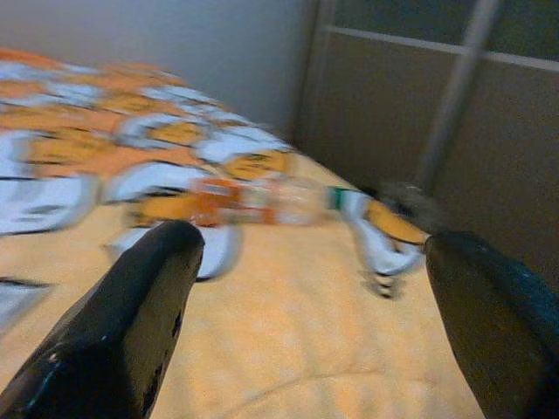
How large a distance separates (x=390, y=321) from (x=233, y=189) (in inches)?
8.13

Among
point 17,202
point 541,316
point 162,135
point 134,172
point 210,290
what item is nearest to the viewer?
point 541,316

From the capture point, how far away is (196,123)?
0.691m

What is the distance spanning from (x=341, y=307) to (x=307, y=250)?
3.14 inches

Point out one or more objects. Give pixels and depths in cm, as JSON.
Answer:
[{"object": "bottle", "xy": [262, 199], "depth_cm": 39.5}]

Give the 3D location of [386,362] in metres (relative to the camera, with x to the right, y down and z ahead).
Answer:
(0.084, 0.121, 0.285)

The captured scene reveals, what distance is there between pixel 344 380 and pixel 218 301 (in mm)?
115

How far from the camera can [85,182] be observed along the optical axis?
0.429 m

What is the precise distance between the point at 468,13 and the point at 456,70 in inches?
5.88

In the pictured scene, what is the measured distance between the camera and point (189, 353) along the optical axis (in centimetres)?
24.5

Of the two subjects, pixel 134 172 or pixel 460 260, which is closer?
pixel 460 260

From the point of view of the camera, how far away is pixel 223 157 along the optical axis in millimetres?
556

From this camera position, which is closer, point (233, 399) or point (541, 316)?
point (541, 316)

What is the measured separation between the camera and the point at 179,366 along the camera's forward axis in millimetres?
234

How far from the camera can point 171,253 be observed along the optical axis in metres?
0.080

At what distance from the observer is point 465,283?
83mm

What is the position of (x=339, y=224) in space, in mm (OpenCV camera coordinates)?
(70, 16, 433)

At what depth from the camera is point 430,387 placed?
0.281 metres
